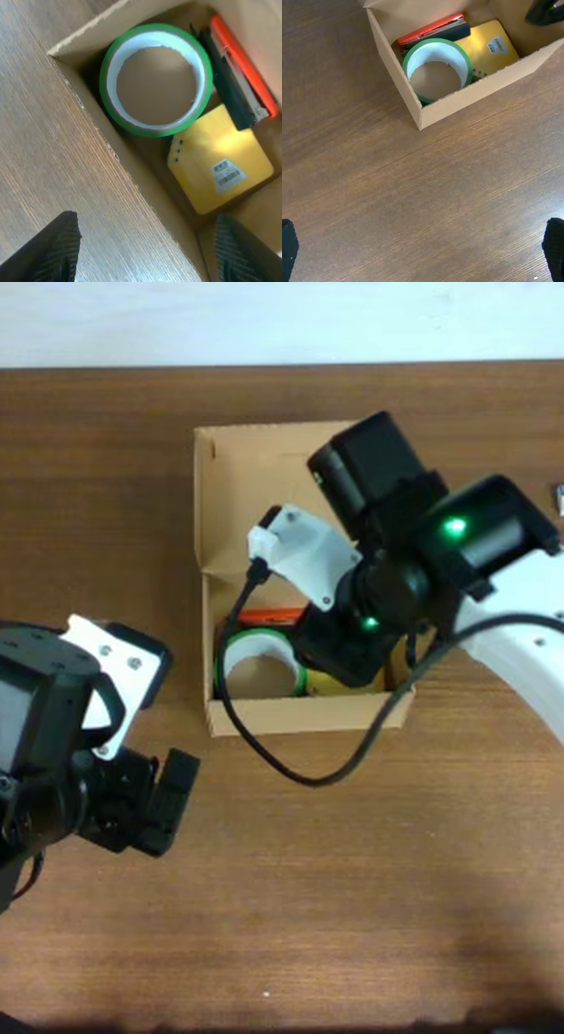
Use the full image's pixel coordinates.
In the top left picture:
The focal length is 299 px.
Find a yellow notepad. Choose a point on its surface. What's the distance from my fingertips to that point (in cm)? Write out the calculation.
Where the fingertips would meet: pixel (147, 225), depth ~ 9.5 cm
Yellow notepad: pixel (221, 170), depth ~ 26.8 cm
Ahead = object depth - fingertip depth = 26.8 - 9.5 = 17.3 cm
Right of the fingertips ~ 6.6 cm
Down from the fingertips ~ 1.4 cm
Total distance = sqrt(ahead**2 + right**2 + down**2) = sqrt(17.3**2 + 6.6**2 + 1.4**2) = 18.6 cm
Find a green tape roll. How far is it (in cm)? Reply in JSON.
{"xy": [155, 80], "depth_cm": 28.6}
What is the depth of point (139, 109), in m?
0.29
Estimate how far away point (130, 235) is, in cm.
29.4
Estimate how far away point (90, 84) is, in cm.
25.8
